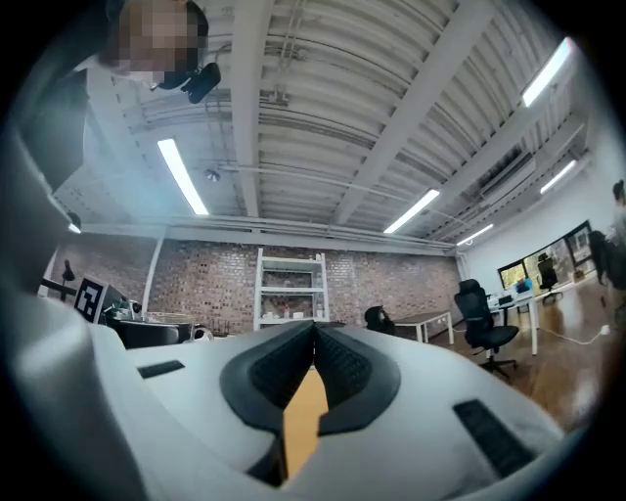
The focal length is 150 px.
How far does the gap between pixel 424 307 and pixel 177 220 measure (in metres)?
5.837

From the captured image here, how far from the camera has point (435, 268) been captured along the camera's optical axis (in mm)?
3797

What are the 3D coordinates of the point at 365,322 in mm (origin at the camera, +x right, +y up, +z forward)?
(1009, -1479, 2628)

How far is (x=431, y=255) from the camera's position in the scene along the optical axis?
3987 millimetres

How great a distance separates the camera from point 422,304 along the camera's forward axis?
3128 mm

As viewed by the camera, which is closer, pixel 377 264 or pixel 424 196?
pixel 424 196

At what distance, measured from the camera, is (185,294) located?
202.7cm

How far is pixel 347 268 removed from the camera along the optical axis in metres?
3.047

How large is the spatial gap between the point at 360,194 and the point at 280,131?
1381 mm

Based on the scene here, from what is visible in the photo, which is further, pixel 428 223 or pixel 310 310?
pixel 428 223

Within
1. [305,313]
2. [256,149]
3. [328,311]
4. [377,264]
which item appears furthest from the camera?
[377,264]

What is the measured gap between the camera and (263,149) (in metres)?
1.647

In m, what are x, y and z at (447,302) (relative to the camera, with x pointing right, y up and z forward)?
(4.016, -1.678, 3.378)

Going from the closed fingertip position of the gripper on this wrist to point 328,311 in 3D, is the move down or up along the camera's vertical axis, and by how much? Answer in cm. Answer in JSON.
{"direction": "down", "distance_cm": 85.1}

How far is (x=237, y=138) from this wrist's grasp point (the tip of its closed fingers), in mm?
1739

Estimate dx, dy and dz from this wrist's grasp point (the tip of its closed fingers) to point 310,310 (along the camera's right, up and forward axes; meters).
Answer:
(-0.052, -1.073, 2.383)

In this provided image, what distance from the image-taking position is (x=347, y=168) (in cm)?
200.0

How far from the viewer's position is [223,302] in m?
2.179

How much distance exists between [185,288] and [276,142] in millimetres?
2750

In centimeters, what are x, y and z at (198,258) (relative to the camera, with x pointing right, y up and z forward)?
(-216.6, -21.9, 234.5)

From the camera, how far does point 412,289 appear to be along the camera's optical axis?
3.250m

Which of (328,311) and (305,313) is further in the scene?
(305,313)

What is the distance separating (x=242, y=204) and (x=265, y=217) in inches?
23.24

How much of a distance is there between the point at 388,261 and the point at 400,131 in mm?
2884

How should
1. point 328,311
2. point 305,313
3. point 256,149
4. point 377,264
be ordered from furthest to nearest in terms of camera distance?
point 377,264, point 305,313, point 328,311, point 256,149

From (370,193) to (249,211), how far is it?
6.873ft

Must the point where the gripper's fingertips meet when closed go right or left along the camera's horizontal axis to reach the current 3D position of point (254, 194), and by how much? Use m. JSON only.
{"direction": "left", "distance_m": 0.819}
